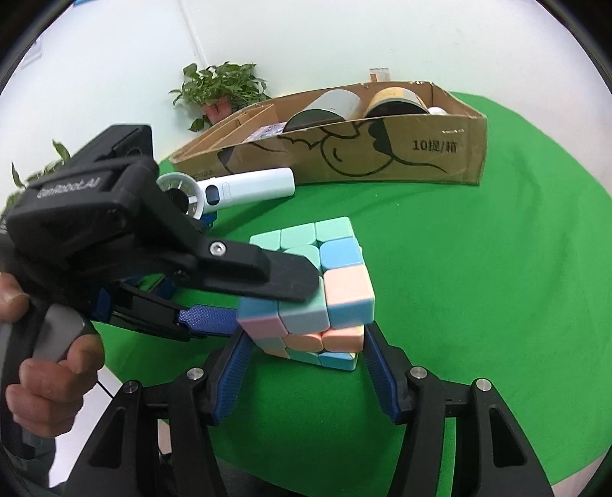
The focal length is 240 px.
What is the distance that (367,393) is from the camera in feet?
0.38

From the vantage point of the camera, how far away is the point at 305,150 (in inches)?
9.19

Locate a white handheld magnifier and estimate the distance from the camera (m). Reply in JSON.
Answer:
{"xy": [230, 191], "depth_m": 0.219}

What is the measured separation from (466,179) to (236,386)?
10.69 inches

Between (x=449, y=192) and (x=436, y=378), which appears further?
(x=449, y=192)

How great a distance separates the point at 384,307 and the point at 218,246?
112 mm

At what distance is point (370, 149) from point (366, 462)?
0.26 metres

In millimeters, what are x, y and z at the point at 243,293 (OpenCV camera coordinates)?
(-24, 11, 87)

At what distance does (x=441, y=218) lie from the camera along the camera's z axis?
0.18 m

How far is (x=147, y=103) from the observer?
0.66 m

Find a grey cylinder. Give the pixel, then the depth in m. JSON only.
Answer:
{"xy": [325, 109], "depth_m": 0.204}

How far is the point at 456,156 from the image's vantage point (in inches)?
7.23

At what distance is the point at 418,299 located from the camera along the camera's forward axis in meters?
0.14

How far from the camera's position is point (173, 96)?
762mm

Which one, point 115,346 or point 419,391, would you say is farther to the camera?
point 115,346

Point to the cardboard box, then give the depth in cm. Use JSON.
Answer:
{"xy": [383, 153], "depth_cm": 21.2}

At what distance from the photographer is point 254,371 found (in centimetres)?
14.1

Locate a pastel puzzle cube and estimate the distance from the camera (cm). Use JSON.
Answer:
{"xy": [318, 294], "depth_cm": 9.7}

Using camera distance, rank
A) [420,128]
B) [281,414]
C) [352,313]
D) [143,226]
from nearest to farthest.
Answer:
1. [143,226]
2. [352,313]
3. [281,414]
4. [420,128]

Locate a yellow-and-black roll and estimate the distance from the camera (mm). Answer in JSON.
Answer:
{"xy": [398, 101], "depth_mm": 178}

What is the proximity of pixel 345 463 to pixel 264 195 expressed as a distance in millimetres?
245

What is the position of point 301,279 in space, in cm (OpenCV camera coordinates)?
(-0.2, 0.6, 9.3)
